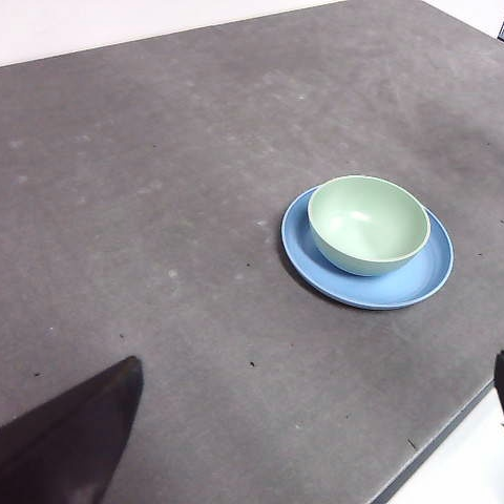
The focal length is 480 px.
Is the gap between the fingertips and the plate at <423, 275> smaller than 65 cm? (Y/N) Y
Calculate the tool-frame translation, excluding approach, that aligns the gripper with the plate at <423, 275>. right: 11.4 cm and down: 14.1 cm
